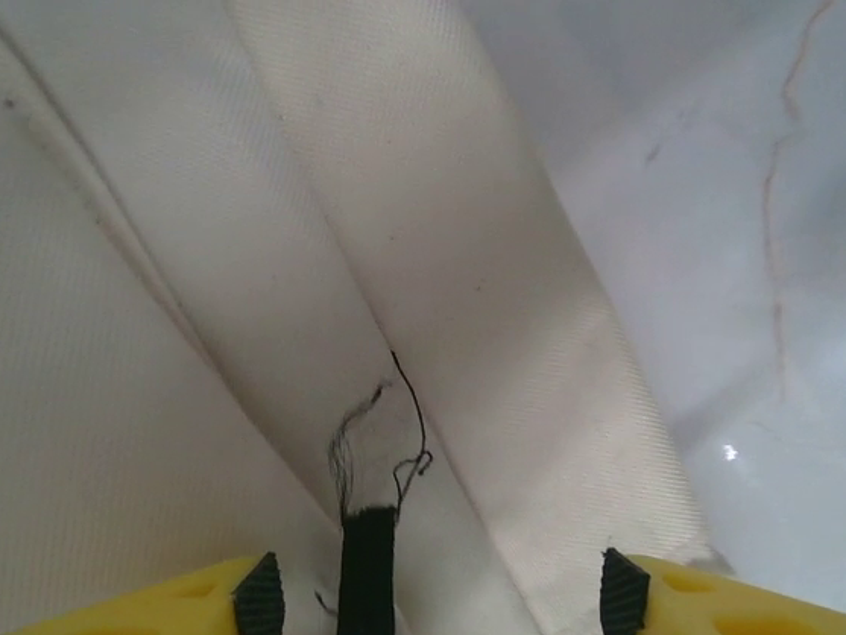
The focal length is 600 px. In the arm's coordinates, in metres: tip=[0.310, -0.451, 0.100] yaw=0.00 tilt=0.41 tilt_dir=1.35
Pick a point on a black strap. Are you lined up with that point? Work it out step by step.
Black strap: at (365, 609)
Where the gripper would land: (428, 531)
Offset right in the picture ≈ -0.012 m
Offset up in the picture ≈ -0.010 m
Picture right, in the arm's axes = (cos(yaw), sin(yaw)) = (cos(0.00), sin(0.00)) = (1.000, 0.000)
Picture up, in the arm's axes = (-sin(yaw), cos(yaw)) = (0.000, 1.000)
Move = offset right × picture right + offset up × picture up = -0.012 × (1.000, 0.000) + (-0.010) × (0.000, 1.000) = (-0.012, -0.010) m
Target = tip + move = (0.310, -0.451) + (-0.012, -0.010) = (0.298, -0.461) m
Distance to move = √((-0.012)² + (-0.010)²) = 0.016 m
Lined up (within 0.02 m)? 0.016 < 0.02, so yes
